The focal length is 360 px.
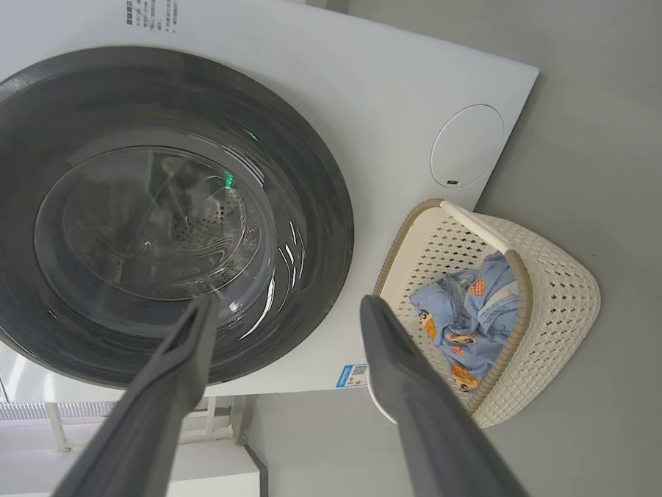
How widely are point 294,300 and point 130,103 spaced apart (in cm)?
31.1

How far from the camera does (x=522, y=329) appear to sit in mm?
363

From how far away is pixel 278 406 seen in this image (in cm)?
141.6

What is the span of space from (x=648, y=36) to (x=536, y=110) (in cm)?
13.1

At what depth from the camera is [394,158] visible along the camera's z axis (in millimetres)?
471

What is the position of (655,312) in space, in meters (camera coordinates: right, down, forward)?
(0.301, 0.060, 0.377)

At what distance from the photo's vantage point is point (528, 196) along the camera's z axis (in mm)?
511

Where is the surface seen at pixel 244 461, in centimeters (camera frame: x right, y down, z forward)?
(-37.6, 92.9, 157.0)

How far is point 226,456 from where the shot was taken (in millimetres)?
1608

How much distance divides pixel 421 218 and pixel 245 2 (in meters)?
0.330

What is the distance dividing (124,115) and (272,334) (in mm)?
344

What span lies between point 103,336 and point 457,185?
0.530m

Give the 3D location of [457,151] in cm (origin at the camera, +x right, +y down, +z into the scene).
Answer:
(16.0, -12.6, 49.6)

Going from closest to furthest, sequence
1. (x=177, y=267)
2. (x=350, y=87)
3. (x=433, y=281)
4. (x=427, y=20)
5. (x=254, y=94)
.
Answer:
(x=254, y=94), (x=350, y=87), (x=177, y=267), (x=433, y=281), (x=427, y=20)

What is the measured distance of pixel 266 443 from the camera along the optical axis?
1.513 metres

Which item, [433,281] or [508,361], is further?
[433,281]

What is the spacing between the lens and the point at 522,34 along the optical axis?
530 mm

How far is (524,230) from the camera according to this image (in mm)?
476

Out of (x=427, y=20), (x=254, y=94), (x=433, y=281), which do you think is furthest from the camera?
(x=427, y=20)

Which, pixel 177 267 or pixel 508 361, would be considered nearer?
pixel 508 361

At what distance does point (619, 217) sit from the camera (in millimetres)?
412

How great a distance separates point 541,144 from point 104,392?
71.5cm

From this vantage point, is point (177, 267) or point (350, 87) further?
point (177, 267)
